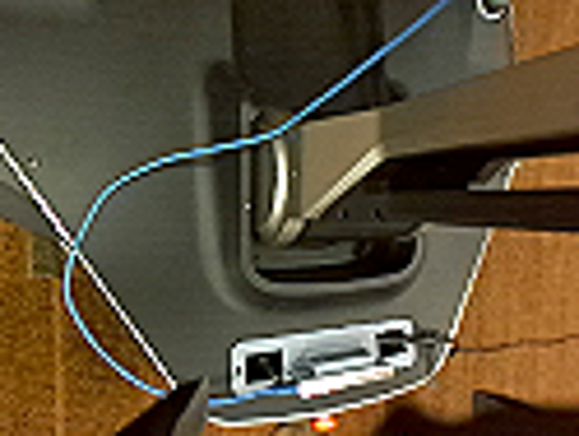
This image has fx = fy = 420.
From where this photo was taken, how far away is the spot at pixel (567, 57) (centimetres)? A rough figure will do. 16 cm
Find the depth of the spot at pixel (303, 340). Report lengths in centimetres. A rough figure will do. 42 cm
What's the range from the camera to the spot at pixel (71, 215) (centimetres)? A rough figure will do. 34 cm
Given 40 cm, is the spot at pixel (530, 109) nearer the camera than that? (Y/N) Y
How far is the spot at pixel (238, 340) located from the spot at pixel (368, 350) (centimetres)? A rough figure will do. 15 cm
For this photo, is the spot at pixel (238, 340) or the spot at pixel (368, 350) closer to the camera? The spot at pixel (238, 340)
